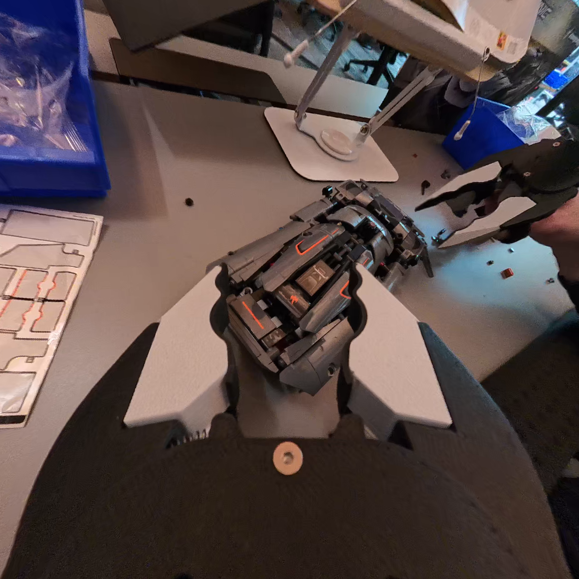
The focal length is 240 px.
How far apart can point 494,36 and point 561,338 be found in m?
0.41

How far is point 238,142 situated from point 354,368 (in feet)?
1.19

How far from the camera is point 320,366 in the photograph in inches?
6.52

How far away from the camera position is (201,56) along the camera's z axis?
0.41m

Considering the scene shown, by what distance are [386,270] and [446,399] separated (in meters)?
0.20

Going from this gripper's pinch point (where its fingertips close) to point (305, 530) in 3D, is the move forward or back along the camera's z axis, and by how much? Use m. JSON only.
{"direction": "back", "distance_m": 0.111}

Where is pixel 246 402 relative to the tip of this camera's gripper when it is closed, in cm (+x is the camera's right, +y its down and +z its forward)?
(-3.4, 10.5, 4.0)

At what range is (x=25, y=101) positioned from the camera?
0.24 meters

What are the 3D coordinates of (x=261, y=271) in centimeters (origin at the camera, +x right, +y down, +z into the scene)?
(-2.2, -1.4, 18.9)

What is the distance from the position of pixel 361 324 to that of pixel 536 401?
328 millimetres

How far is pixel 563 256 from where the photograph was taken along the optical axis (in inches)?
13.13

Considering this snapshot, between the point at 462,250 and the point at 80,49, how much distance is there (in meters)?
0.51

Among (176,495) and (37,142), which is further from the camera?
(37,142)

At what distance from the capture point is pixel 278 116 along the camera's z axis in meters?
0.40

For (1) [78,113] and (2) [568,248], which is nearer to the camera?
(1) [78,113]

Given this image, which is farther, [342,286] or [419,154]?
[419,154]

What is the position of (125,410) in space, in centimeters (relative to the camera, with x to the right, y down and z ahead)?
(-4.1, 3.1, 6.1)

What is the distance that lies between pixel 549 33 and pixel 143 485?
2.993ft

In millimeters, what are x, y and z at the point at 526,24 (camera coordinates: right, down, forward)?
(302, -336, 308)

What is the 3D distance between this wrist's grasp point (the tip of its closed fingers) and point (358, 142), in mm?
412

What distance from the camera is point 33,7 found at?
0.28 metres

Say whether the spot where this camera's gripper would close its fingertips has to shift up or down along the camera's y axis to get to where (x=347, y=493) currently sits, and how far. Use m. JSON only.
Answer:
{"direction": "down", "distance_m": 0.053}

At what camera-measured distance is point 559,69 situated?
9.125ft

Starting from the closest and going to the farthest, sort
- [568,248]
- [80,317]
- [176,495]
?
[176,495] < [80,317] < [568,248]

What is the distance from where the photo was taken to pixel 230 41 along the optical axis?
40.03 inches

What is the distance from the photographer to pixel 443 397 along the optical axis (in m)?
0.07

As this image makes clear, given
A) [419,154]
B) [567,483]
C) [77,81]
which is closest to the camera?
[567,483]
